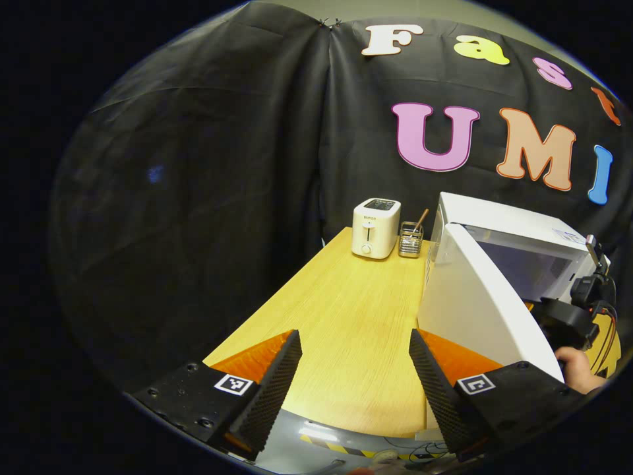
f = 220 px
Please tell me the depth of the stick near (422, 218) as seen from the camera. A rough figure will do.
669 millimeters
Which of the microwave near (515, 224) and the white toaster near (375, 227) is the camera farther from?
the white toaster
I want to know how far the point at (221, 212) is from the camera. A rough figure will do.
509 millimeters
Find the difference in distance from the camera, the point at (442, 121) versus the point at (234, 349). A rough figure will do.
213 millimeters
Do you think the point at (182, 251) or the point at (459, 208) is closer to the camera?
the point at (459, 208)
